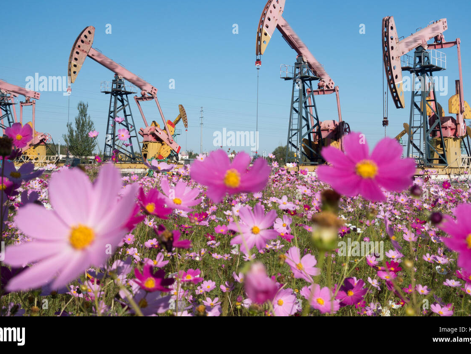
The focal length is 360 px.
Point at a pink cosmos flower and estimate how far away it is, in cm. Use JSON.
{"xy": [70, 228], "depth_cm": 17.8}
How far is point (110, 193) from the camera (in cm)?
17.3
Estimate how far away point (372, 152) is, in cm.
21.6
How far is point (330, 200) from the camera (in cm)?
16.4
